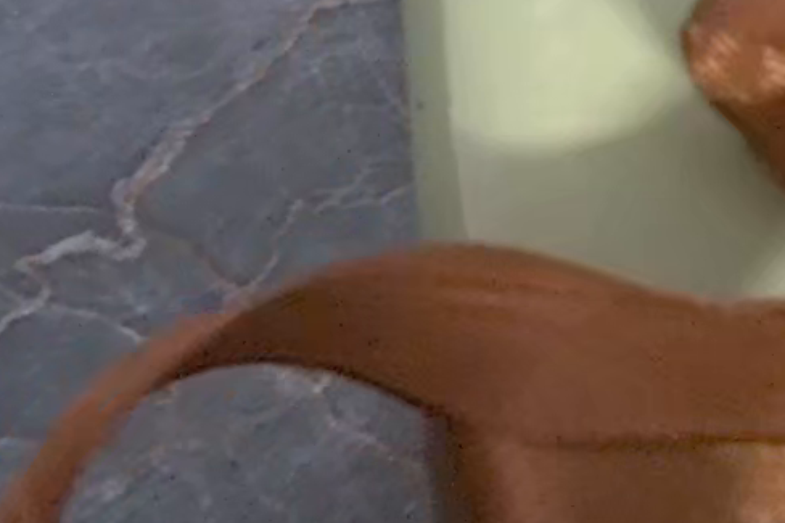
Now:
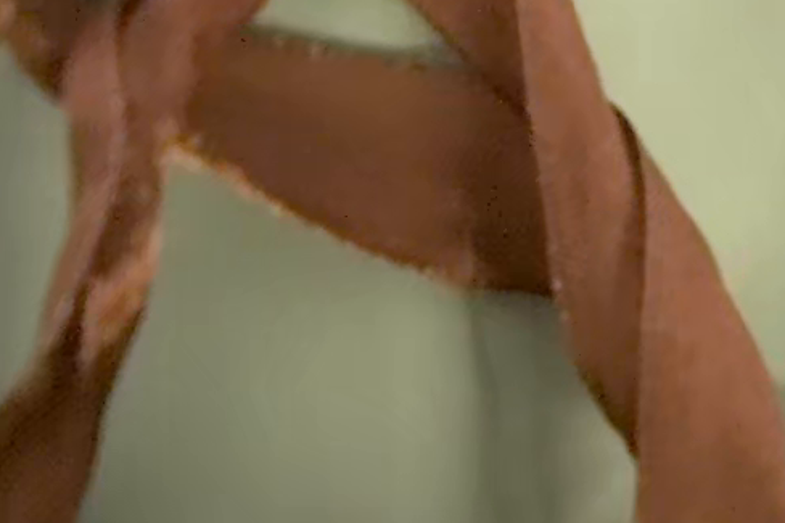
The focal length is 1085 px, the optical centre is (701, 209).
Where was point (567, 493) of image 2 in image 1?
out of view
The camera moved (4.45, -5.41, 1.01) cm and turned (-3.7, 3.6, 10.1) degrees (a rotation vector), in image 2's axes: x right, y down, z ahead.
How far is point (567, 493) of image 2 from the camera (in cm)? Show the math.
Same point in image 1: out of view, so can't triangulate
Depth ≈ 13.1 cm
